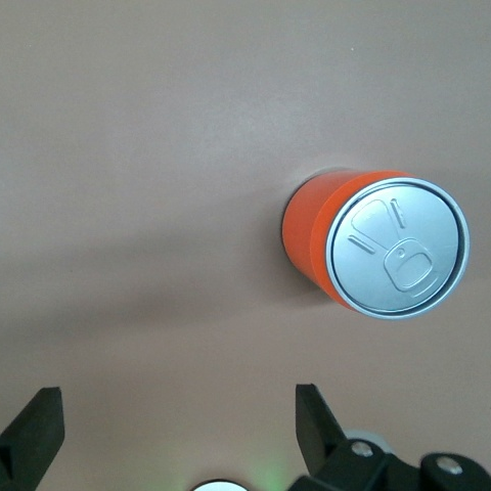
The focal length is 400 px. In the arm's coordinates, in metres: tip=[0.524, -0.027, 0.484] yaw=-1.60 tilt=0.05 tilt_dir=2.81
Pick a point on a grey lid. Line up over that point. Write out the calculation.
Grey lid: pixel (398, 246)
Where the gripper would land: (201, 235)
Error right in the picture ≈ 0.228 m
Error up in the picture ≈ 0.013 m, after correcting for the viewing angle (in raw pixels, the point is below the landing spot)
Picture right, in the arm's axes = (cos(yaw), sin(yaw)) = (cos(-1.60), sin(-1.60)) = (-0.029, -1.000)
Picture up, in the arm's axes = (-sin(yaw), cos(yaw)) = (1.000, -0.029)
Move = error right * picture right + error up * picture up = 0.228 * (-0.029, -1.000) + 0.013 * (1.000, -0.029) = (0.006, -0.228) m
New position = tip + move = (0.524, -0.027) + (0.006, -0.228) = (0.530, -0.255) m
Length of the move = sqrt(0.006^2 + (-0.228)^2) = 0.228 m
Lined up before moving (within 0.02 m)? 0.228 >= 0.02, so no
